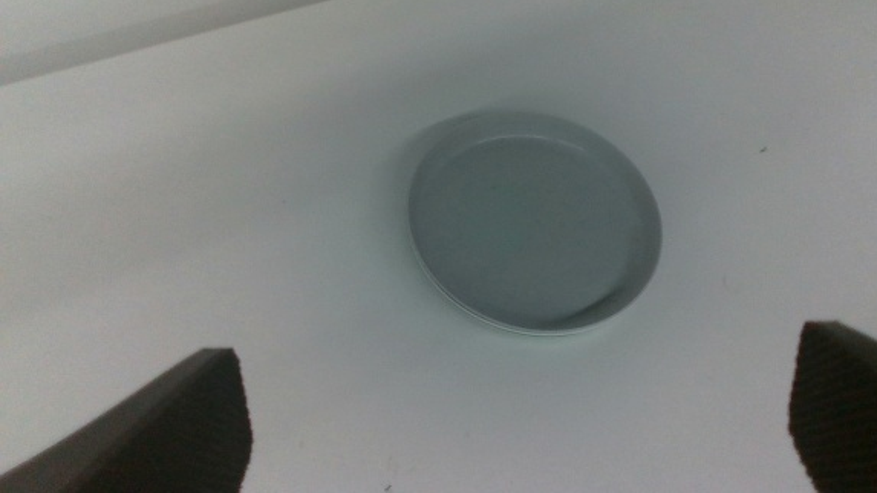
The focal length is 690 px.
sideways move to the grey bowl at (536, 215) (mm):
right by 32
